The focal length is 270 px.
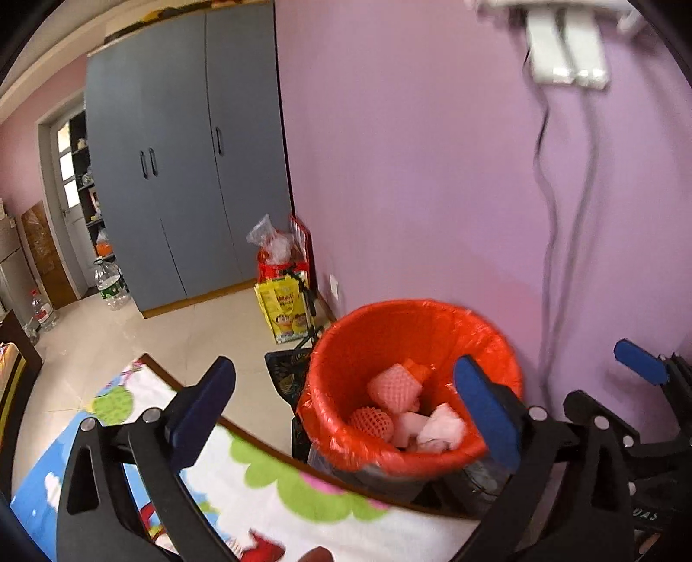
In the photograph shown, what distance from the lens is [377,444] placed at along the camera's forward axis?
213 millimetres

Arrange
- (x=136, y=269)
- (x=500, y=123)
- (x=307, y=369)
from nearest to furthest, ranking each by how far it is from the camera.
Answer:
(x=500, y=123) → (x=307, y=369) → (x=136, y=269)

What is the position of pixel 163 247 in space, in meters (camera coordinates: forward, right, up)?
(1.331, -1.093, 0.219)

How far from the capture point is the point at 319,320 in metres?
1.36

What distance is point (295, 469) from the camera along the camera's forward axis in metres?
0.23

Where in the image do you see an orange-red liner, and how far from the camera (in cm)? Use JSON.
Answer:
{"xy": [389, 314], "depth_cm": 39.7}

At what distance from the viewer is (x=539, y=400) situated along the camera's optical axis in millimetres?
265

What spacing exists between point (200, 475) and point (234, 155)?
1.49 metres

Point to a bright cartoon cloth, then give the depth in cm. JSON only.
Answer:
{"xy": [242, 476], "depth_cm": 21.4}

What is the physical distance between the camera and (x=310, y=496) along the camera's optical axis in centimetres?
19.7

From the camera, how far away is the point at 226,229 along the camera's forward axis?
57.49 inches

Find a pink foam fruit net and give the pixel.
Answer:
[394,387]

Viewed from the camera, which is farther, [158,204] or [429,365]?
[158,204]

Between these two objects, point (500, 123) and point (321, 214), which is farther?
point (321, 214)

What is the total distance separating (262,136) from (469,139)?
1350 mm

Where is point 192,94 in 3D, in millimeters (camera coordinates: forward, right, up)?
(990, -827, 1030)

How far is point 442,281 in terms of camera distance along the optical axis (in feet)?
1.43

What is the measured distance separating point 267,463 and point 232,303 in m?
1.51

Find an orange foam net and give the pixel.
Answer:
(372,424)

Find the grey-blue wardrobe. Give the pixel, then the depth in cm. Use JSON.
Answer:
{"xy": [186, 164], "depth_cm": 118.0}

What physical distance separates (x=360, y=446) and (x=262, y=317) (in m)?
1.34

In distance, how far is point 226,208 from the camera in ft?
4.59
